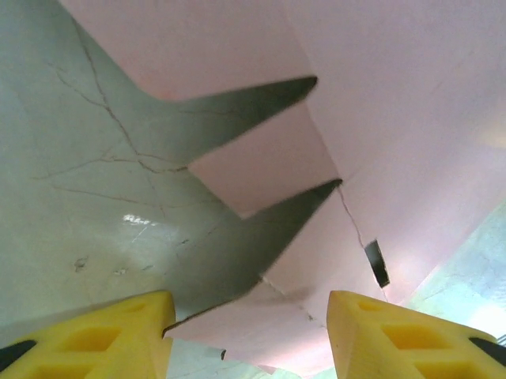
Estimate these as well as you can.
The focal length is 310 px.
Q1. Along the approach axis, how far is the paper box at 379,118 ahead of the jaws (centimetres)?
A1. 2.9 cm

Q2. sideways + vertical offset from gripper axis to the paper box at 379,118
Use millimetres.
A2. 40 mm to the right; 50 mm up

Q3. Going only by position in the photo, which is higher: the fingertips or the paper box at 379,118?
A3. the paper box at 379,118

